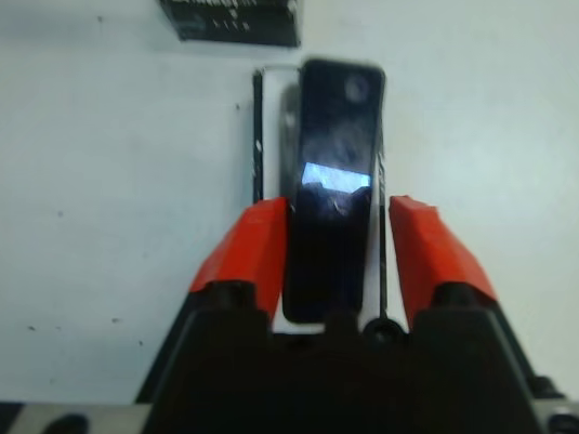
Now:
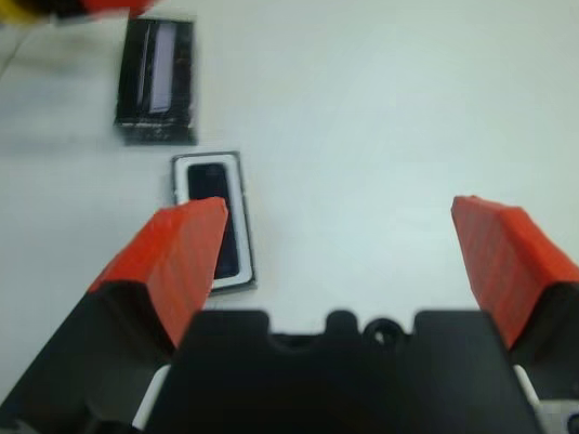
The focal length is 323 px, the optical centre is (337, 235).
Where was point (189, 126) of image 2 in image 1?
[290, 5]
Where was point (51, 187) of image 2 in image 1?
[65, 106]
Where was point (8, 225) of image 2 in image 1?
[4, 165]
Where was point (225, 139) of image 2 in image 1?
[347, 39]
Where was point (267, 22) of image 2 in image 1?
out of view
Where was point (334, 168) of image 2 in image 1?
[536, 119]
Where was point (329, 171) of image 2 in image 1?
[524, 125]
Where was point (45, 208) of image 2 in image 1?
[56, 141]
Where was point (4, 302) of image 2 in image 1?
[0, 288]
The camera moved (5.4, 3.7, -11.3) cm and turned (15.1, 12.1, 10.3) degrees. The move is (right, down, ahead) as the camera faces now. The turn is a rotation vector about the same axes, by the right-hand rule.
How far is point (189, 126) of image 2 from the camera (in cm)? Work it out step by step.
Same point in image 1: (290, 5)
Lens distortion: small
With the camera's turn undone = (290, 5) rotated by (-15.1, -12.1, -10.3) degrees = (197, 122)
Disparity in x = 197 - 189 = 8 px, too small to triangulate
Depth by eye ≈ 24.9 cm
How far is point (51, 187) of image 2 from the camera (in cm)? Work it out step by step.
Same point in image 1: (65, 106)
Lens distortion: small
With the camera's turn undone = (65, 106) rotated by (-15.1, -12.1, -10.3) degrees = (-73, 243)
Disparity in x = -73 - 51 = -124 px
Pixels from centre = -73 - 337 = -410 px
Depth = (focal length × move right - pixels from centre × move ahead) / disparity = (323 × 5.4 - (-410) × (-11.3)) / (-124) = (1744.2 - 4633) / (-124) = -2888.8 / (-124) = 23.3 cm
